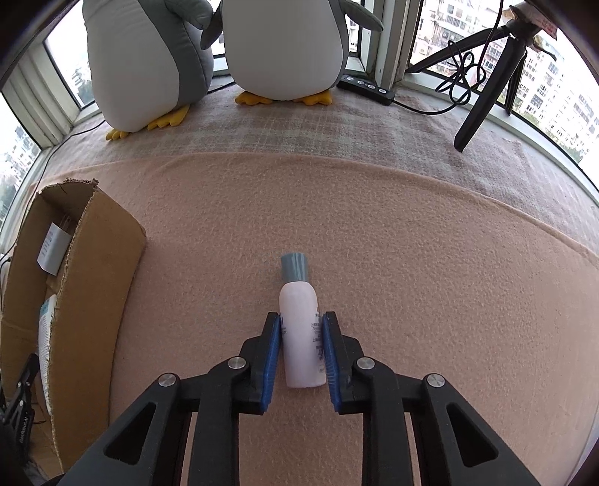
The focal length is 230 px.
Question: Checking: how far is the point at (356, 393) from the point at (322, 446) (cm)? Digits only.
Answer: 7.2

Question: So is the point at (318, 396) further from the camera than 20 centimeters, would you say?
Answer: No

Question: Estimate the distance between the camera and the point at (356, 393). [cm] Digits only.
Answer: 6.6

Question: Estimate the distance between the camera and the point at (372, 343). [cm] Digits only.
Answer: 12.2

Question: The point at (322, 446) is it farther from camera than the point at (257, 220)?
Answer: No

